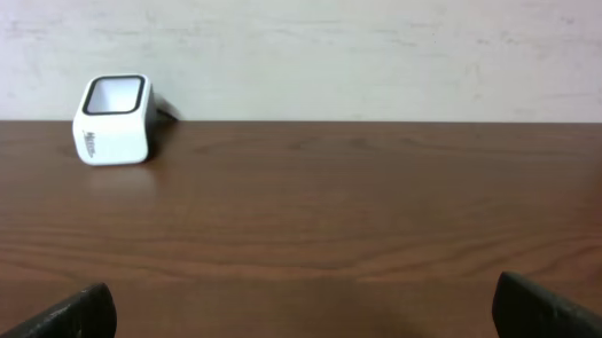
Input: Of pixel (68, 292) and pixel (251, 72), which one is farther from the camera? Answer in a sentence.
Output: Between pixel (251, 72) and pixel (68, 292), the greater distance from the camera belongs to pixel (251, 72).
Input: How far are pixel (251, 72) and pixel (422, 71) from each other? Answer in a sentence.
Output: The direct distance between pixel (251, 72) and pixel (422, 71) works out to 254 millimetres.
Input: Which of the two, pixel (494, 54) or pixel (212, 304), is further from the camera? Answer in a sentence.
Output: Out of pixel (494, 54) and pixel (212, 304), the one further from the camera is pixel (494, 54).
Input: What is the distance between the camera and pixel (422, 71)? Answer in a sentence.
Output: Relative to the camera, pixel (422, 71) sits at a depth of 555 millimetres.
